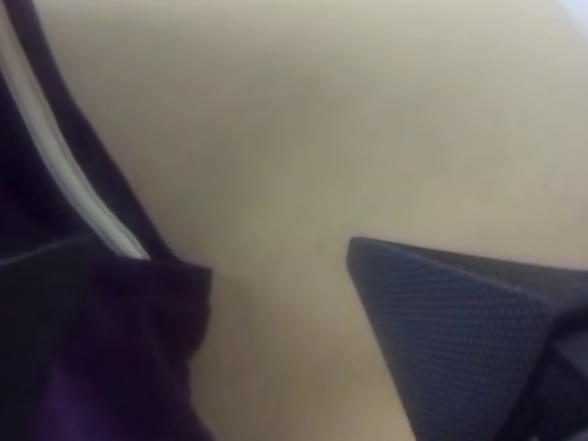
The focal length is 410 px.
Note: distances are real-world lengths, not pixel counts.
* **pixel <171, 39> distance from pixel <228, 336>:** 14 centimetres.
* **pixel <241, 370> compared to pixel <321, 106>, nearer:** Pixel <241, 370>.
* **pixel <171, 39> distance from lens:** 18 centimetres.
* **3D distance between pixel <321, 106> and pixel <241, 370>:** 13 centimetres.
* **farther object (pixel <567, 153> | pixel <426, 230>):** Pixel <567, 153>.
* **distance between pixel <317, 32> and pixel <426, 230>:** 12 centimetres.
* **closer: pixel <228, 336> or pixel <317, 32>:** Pixel <228, 336>.
